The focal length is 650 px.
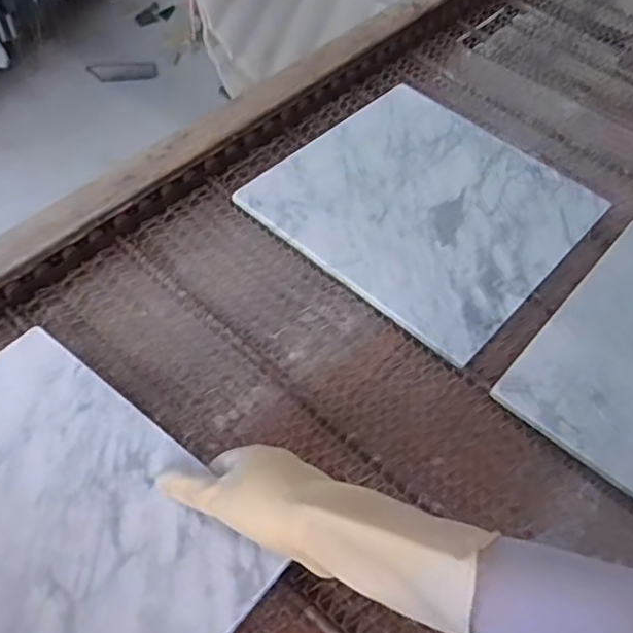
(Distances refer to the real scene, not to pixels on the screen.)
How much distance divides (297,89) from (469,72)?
0.248 m

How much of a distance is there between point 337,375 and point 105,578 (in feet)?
0.833

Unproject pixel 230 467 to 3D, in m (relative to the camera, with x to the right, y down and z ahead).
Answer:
(-0.062, 0.108, 0.465)

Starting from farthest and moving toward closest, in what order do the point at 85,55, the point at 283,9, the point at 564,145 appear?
1. the point at 85,55
2. the point at 283,9
3. the point at 564,145

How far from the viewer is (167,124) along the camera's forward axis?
68.48 inches

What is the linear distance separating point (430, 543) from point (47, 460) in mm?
293

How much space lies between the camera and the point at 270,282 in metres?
0.653

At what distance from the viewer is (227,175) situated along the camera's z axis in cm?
72.3

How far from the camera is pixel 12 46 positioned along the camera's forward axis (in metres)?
1.697

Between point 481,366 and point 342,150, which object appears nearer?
point 481,366

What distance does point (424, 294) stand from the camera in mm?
632

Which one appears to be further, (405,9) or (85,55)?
(85,55)

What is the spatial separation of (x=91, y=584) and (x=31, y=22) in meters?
1.742

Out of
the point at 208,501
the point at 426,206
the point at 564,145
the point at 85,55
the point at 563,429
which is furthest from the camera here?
the point at 85,55

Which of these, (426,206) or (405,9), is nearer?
(426,206)

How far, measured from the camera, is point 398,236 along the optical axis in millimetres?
668

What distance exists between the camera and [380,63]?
2.823 feet

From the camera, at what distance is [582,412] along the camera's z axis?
22.51 inches

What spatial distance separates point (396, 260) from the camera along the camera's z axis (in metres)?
0.648

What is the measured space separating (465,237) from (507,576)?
391mm

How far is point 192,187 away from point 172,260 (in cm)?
10.2

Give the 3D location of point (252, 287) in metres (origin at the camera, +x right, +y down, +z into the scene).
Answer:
(-0.063, -0.029, 0.645)

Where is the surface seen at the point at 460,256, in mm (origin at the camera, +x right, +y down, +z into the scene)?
(148, -61, 667)
